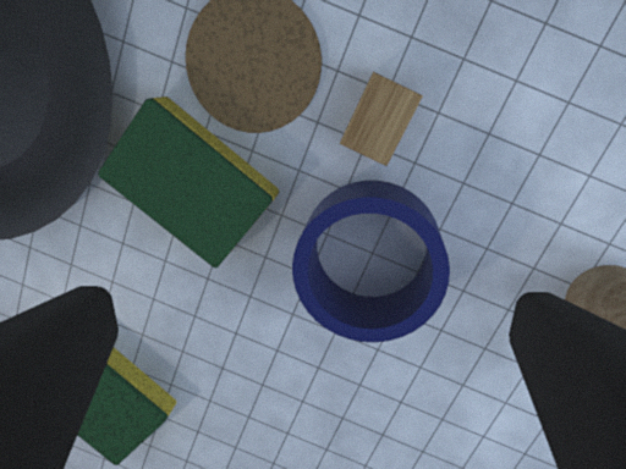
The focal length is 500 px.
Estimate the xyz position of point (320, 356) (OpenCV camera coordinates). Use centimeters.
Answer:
(0.6, 9.3, 37.9)

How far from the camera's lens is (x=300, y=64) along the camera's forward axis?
311 millimetres

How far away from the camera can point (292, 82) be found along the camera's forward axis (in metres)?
0.315

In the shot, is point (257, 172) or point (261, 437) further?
point (261, 437)

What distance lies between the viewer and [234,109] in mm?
325

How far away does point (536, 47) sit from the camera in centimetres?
29.4

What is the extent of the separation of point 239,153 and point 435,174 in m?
0.133

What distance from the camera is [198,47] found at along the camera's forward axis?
31.6cm

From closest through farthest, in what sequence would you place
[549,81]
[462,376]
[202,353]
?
[549,81] < [462,376] < [202,353]

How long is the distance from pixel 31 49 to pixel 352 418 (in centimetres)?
35.3

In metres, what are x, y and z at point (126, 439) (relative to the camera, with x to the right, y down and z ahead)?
(-0.150, 0.165, 0.398)

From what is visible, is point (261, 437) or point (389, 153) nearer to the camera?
point (389, 153)

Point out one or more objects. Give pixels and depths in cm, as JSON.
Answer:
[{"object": "block", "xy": [380, 119], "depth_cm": 29.8}, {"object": "coaster", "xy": [253, 62], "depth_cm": 31.4}, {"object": "sponge", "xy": [187, 180], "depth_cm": 31.8}]

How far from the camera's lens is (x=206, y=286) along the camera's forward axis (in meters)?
0.373

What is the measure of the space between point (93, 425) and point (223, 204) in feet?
0.734

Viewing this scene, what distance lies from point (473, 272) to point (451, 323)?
4.1cm

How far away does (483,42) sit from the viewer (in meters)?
0.297

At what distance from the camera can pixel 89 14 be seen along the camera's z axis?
0.308m
